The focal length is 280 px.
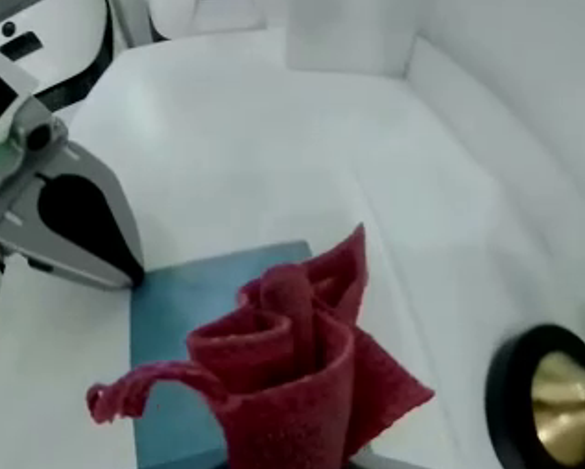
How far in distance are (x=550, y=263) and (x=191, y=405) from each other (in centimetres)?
35.8

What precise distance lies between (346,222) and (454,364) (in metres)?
0.15

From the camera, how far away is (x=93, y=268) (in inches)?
6.80

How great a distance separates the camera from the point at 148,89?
432 millimetres

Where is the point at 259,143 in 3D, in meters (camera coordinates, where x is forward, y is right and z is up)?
(0.333, -0.038, 0.107)

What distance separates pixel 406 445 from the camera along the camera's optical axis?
0.14 m

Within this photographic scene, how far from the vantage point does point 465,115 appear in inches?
14.03

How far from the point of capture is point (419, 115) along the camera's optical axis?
15.69 inches

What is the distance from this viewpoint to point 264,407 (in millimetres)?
58

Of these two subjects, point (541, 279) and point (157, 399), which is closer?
point (157, 399)

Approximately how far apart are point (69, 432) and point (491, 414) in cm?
30.9

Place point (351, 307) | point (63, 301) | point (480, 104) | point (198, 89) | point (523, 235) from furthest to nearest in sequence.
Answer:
point (198, 89) > point (480, 104) > point (523, 235) > point (63, 301) > point (351, 307)

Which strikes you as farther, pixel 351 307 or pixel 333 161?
pixel 333 161

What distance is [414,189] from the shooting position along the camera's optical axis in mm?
288

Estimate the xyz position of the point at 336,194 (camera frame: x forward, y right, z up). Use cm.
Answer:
(28.4, 4.4, 4.0)

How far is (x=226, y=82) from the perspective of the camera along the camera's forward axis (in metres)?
0.44

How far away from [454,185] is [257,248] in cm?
22.8

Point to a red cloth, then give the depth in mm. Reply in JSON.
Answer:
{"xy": [290, 397], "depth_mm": 60}
